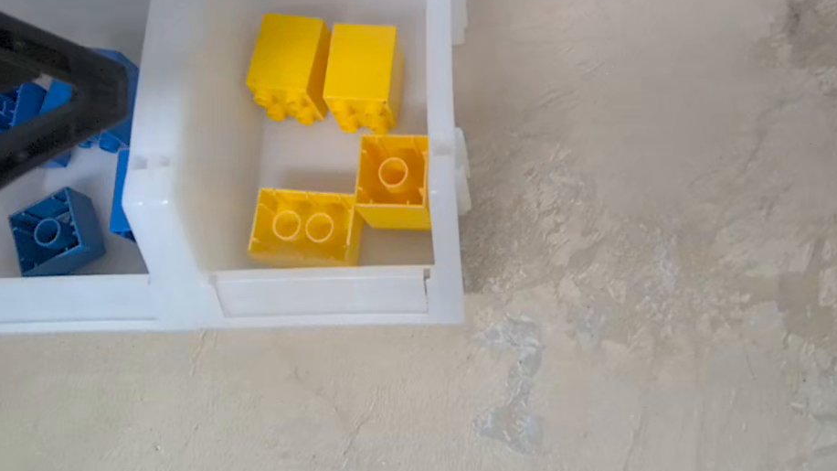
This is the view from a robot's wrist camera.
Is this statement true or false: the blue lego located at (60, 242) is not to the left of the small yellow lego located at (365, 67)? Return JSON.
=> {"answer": "false"}
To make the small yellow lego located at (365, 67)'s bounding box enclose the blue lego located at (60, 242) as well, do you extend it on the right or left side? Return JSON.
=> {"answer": "left"}
